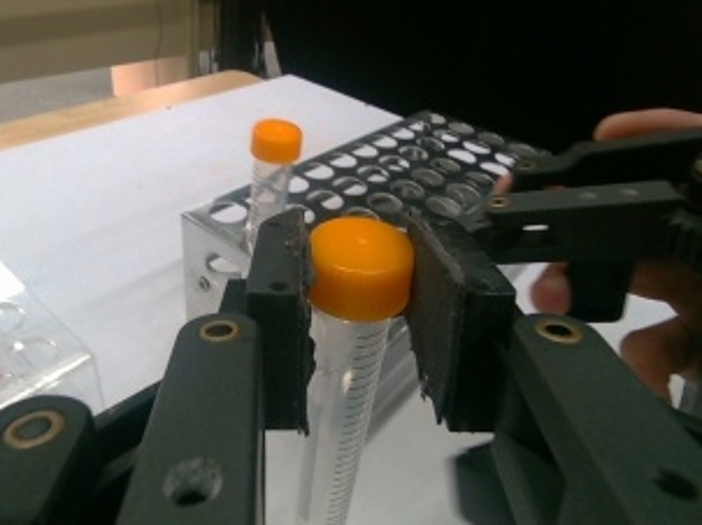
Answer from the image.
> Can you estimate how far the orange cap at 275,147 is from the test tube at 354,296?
As the crow flies, the test tube at 354,296 to the orange cap at 275,147 is 12 cm.
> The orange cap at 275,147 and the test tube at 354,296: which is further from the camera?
Between the orange cap at 275,147 and the test tube at 354,296, the greater distance from the camera belongs to the orange cap.
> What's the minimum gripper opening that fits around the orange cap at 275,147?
The span of the orange cap at 275,147 from edge to edge is 2 cm.
